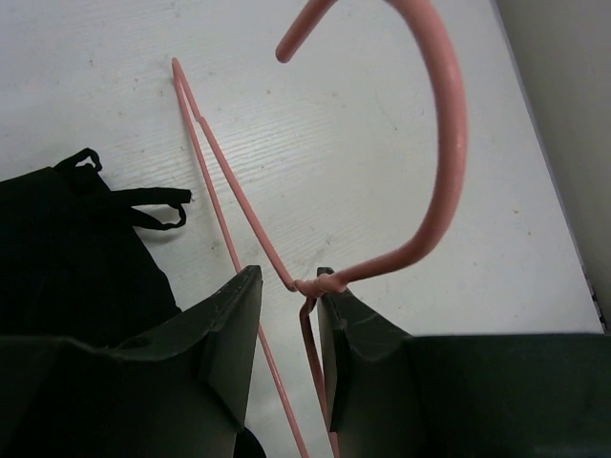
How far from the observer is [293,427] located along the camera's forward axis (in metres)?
0.300

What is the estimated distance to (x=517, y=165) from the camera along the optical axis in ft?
1.321

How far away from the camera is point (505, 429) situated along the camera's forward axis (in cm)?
2.9

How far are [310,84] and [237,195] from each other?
0.118 m

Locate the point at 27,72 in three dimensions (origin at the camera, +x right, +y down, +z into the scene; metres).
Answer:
(-0.190, -0.109, 0.250)

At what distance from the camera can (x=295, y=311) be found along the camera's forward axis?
306mm

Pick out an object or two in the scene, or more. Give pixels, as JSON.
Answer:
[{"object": "hanger", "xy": [457, 143]}]

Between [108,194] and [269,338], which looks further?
[269,338]

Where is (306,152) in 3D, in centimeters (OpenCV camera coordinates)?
(-0.1, -7.0, 31.8)

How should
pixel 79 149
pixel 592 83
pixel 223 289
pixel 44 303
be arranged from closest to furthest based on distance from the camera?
pixel 223 289 → pixel 44 303 → pixel 79 149 → pixel 592 83

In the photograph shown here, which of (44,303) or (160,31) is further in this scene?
(160,31)

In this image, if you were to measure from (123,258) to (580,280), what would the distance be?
18.67 inches

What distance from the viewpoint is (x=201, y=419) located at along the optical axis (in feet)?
0.215

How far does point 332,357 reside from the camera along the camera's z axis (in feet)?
0.290

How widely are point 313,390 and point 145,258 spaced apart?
0.172m

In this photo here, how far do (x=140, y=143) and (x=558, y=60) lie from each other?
1.440 feet

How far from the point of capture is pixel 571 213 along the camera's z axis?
0.446 m

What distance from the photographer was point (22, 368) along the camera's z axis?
0.103 ft
